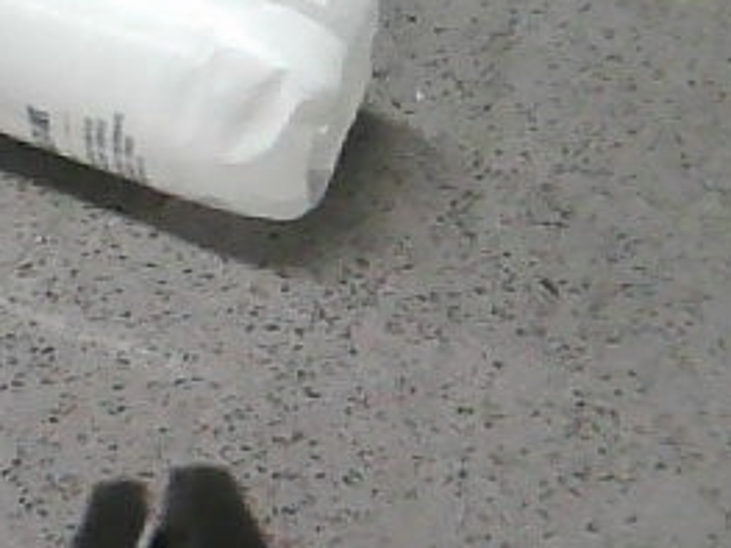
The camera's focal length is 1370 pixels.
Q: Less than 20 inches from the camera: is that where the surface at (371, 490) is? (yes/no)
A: Yes
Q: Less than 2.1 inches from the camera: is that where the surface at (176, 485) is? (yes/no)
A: No
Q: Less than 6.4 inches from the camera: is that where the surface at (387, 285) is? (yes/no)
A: No
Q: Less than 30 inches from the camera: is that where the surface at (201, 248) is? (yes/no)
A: Yes
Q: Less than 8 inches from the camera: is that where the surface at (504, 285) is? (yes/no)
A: No
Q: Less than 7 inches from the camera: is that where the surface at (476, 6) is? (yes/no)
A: No
